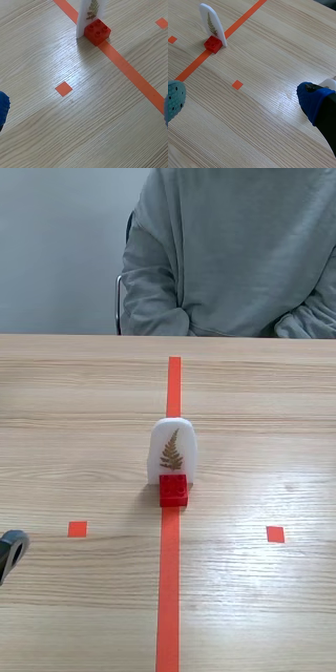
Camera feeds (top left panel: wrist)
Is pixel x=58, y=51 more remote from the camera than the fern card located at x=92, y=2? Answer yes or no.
Yes
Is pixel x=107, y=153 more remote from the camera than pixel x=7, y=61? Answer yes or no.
No
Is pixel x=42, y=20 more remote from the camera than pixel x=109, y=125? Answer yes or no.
Yes
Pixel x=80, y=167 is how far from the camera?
Around 25.7 cm
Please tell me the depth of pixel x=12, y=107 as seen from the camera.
Around 29.1 cm
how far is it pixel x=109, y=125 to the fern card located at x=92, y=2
Around 17.9 cm
